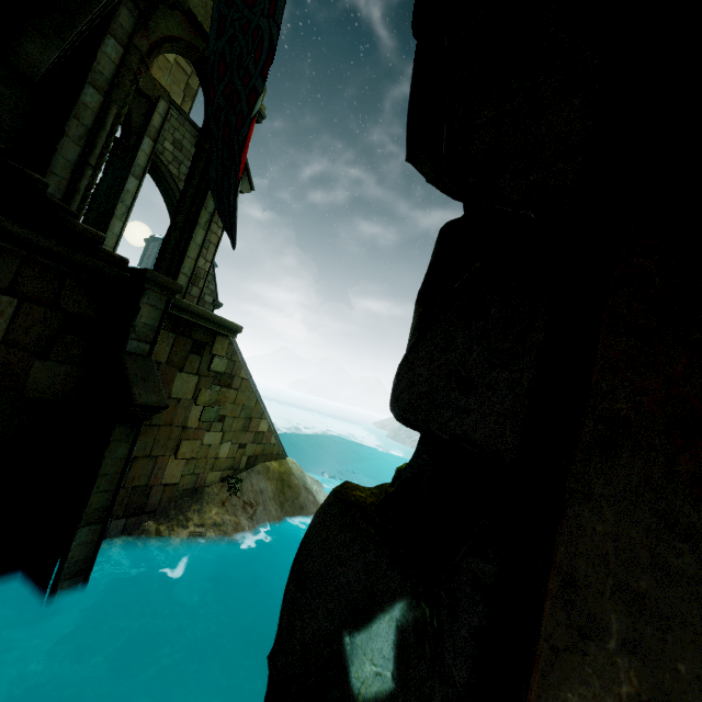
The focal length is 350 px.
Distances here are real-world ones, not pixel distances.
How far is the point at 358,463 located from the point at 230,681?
132ft

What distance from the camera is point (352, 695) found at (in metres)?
1.77

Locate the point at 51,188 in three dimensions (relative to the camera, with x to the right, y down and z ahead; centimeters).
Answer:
(-590, -320, 691)

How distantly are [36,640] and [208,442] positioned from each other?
14.9 ft

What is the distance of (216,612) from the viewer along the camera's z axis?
21.4 feet

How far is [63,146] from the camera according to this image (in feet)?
22.8

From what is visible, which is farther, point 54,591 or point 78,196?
point 78,196

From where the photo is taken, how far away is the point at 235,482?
10.0 meters

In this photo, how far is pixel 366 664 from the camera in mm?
1804

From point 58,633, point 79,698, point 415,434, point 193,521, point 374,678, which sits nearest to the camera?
point 374,678

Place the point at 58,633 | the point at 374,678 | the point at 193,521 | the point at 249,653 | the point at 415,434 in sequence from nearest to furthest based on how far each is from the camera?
the point at 374,678 < the point at 58,633 < the point at 249,653 < the point at 193,521 < the point at 415,434

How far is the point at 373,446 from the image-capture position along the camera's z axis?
5572cm

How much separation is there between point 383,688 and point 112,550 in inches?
297

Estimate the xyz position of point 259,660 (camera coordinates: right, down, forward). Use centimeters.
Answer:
(-154, 522, 591)

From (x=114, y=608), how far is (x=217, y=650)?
1.88 m

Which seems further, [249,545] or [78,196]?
[249,545]

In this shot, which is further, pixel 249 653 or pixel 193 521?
pixel 193 521

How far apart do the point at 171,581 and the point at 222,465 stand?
3.13 metres

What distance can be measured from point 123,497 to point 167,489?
1061 millimetres

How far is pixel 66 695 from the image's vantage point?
4.44m

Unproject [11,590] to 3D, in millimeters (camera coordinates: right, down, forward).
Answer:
(-5316, 3753, 5496)

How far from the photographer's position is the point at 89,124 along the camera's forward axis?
7266 mm

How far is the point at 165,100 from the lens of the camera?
40.8 feet
